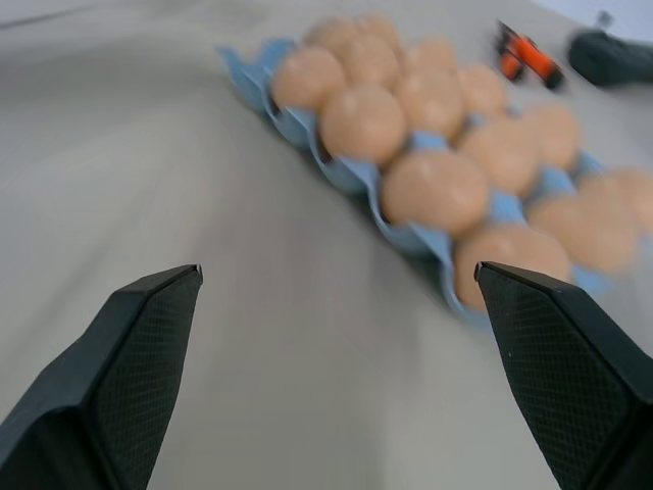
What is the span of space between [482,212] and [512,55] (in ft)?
0.963

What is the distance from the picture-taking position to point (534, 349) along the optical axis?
7.7 centimetres

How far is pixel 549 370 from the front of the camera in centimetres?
7.2

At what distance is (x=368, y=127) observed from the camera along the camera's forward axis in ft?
0.613

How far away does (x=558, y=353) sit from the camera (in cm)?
6.9

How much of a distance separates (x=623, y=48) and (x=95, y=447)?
536 millimetres

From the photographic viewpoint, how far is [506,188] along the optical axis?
0.194m

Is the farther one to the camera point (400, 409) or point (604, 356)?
point (400, 409)

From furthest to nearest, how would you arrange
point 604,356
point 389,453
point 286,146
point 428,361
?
point 286,146 → point 428,361 → point 389,453 → point 604,356

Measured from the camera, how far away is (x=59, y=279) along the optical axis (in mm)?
153

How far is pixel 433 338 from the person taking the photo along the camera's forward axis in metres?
0.165

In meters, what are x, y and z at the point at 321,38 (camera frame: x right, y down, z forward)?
(0.000, -0.133, 0.262)

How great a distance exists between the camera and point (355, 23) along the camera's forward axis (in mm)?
293

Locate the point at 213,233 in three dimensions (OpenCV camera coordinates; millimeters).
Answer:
(-49, -4, 183)

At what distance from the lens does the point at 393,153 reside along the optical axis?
19.0 centimetres

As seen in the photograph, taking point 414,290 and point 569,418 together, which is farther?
point 414,290

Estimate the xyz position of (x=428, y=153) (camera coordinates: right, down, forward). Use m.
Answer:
(0.045, -0.038, 0.171)

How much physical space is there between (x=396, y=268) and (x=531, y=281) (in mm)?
108

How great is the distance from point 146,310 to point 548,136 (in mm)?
227

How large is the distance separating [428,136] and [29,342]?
0.628 ft

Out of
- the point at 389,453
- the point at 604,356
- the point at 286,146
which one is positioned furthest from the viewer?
the point at 286,146

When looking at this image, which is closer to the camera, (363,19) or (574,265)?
(574,265)

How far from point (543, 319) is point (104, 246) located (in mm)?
162
